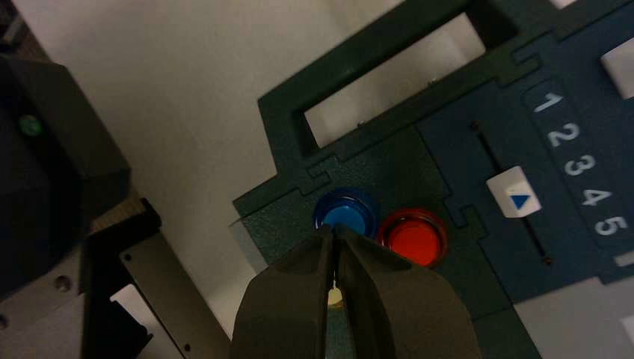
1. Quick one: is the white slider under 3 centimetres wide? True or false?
true
